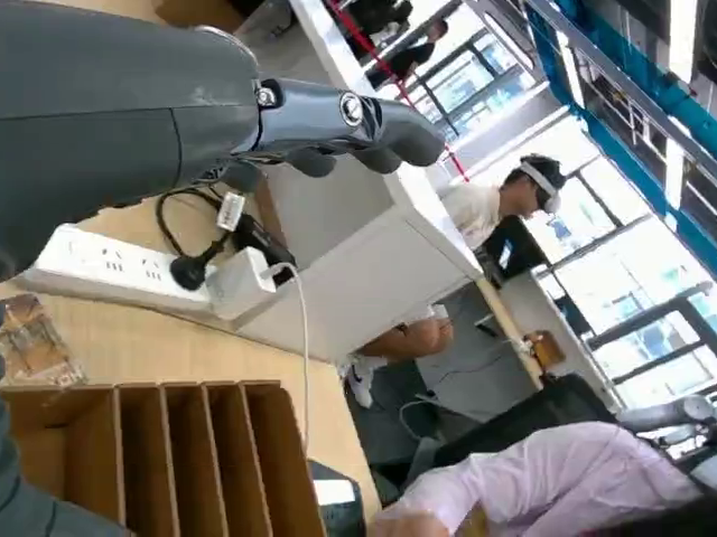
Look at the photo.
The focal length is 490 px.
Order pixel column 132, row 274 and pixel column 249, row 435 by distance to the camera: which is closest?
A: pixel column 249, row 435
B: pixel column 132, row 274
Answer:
A
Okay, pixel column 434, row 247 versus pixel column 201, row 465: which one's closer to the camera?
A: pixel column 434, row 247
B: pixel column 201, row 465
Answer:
B
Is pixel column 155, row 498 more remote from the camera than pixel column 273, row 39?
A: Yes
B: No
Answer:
B
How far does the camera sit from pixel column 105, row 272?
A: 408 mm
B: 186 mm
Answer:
A
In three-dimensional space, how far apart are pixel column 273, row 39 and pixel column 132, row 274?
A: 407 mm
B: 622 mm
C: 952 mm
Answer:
B
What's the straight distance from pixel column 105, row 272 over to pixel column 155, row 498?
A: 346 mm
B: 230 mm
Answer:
B
